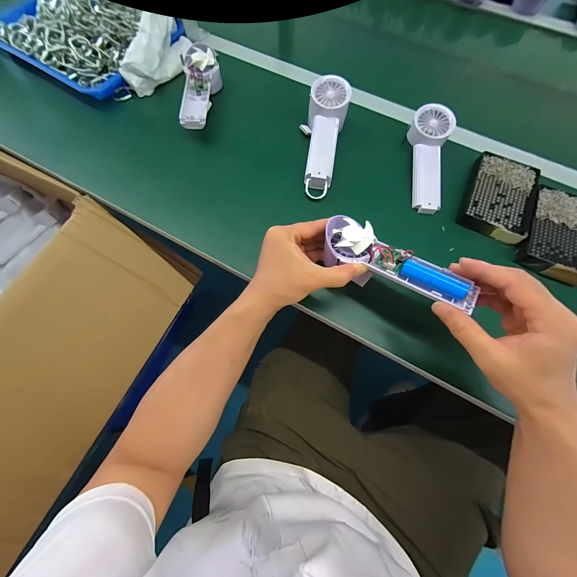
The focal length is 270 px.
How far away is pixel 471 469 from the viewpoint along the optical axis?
0.43 metres

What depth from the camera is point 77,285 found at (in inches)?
16.04

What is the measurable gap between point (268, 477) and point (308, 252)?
0.34 m

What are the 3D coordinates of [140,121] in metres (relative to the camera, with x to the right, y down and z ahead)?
(-0.267, -0.302, 0.482)

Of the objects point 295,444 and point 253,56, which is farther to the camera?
point 253,56

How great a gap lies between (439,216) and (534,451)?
1.012 ft

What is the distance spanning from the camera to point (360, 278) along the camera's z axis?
340mm

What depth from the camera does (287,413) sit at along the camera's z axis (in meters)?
0.43

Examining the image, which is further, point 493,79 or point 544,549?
point 493,79

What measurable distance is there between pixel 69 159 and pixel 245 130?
0.967 feet

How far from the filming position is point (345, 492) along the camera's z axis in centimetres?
38.7

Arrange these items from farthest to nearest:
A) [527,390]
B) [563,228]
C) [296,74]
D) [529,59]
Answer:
[529,59]
[296,74]
[563,228]
[527,390]

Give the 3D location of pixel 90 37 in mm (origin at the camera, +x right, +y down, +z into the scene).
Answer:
(-362, -457, 486)

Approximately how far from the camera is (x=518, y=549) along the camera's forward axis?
27.6 centimetres

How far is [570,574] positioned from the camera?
0.24m

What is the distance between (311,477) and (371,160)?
1.716 ft

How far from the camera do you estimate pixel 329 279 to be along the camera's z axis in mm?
292

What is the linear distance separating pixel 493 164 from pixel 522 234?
5.16 inches

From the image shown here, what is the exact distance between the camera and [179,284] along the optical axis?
0.48 meters

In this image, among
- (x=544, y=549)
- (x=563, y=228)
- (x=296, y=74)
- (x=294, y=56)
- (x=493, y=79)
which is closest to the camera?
(x=544, y=549)

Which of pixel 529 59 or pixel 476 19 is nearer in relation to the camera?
pixel 476 19

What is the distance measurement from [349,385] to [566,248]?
1.304 feet

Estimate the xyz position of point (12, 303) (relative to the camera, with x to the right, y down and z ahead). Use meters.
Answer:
(-0.363, 0.020, 0.351)
